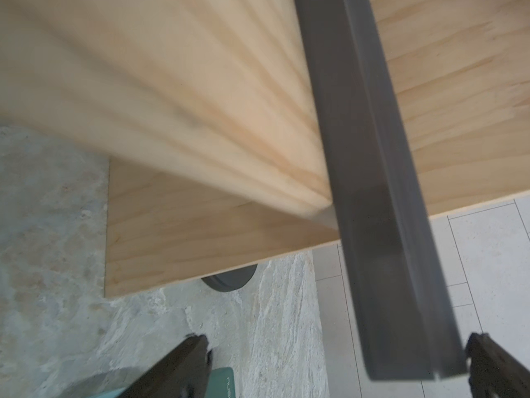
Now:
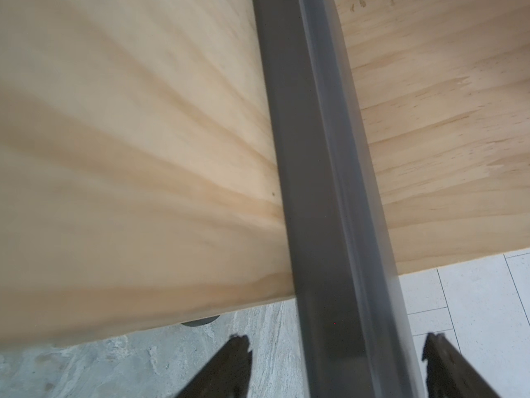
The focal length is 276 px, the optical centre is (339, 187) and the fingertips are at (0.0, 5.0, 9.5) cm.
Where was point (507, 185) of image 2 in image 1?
out of view
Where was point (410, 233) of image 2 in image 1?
[435, 177]
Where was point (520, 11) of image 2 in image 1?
out of view
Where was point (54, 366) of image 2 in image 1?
[105, 315]
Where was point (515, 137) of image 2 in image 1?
out of view
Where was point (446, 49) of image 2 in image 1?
out of view
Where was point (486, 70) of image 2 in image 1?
[511, 13]
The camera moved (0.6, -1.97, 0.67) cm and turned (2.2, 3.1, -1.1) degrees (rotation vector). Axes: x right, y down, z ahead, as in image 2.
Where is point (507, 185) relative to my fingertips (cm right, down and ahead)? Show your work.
Same point in image 1: out of view, so can't triangulate
Estimated depth ≈ 12.7 cm
Right of the camera = (x - centre x) · depth / focal length = (507 - 339) · 12.7 / 276 = 7.7 cm
Down from the camera = (y - centre y) · depth / focal length = (185 - 187) · 12.7 / 276 = -0.1 cm
From the fingertips = (right, down, depth) - fingertips = (7.7, -0.1, 12.7) - (0.0, 5.0, 9.5) = (7.7, -5.1, 3.2) cm
Between the fingers? no
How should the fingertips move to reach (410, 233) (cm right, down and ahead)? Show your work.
Same point in image 1: (435, 177)
Lens distortion: small, but non-square pixels can throw off triangulation
Estimated depth ≈ 13.5 cm
Right of the camera ≈ 3.5 cm
Down from the camera ≈ 2.1 cm
From the fingertips = (right, down, depth) - fingertips = (3.5, 2.1, 13.5) - (0.0, 5.0, 9.5) = (3.5, -2.9, 4.0) cm
Between the fingers? no
